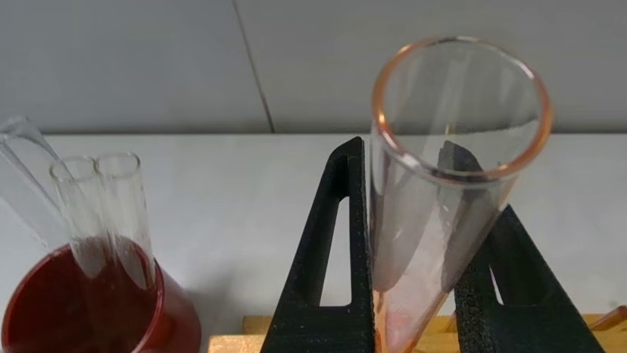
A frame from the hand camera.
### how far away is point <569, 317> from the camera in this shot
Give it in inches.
2.9

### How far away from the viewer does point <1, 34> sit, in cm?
35.5

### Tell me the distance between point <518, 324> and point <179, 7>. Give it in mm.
302

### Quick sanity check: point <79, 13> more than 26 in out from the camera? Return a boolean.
False

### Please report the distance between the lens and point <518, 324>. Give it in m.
0.074

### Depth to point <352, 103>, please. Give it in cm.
39.1

